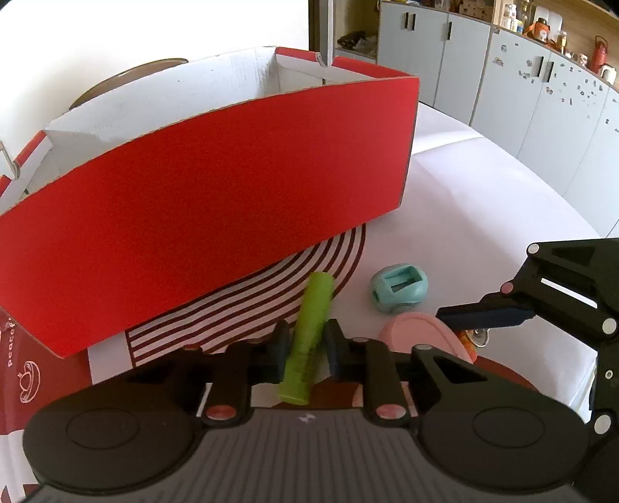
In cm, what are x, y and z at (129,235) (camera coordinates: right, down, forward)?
(-8.0, -1.0, 11.4)

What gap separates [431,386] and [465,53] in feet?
7.001

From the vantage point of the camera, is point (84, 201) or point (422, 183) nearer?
point (84, 201)

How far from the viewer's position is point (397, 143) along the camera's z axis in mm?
167

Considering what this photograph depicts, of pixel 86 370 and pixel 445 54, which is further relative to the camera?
pixel 445 54

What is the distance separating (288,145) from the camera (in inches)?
5.04

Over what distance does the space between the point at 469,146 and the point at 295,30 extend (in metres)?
1.014

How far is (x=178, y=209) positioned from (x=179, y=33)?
3.367ft

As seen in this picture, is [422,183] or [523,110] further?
[523,110]

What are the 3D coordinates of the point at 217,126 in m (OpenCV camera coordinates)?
(-0.035, -0.052, 0.104)

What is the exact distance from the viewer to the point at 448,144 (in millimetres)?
312

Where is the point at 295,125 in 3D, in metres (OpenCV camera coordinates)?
(-0.005, -0.060, 0.122)

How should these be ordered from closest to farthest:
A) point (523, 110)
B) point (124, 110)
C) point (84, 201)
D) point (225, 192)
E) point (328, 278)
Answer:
point (84, 201)
point (225, 192)
point (328, 278)
point (124, 110)
point (523, 110)

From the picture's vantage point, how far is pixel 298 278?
0.194 m

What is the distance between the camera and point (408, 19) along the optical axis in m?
1.522

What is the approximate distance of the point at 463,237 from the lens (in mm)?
215

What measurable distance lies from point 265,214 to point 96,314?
4.47 inches

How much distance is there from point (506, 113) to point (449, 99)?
1.521 ft

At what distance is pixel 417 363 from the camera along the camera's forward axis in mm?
86

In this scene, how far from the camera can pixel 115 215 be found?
103 millimetres

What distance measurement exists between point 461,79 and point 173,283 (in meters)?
2.140

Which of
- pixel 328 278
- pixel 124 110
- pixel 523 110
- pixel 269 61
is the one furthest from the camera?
pixel 523 110

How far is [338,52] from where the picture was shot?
7.675 ft
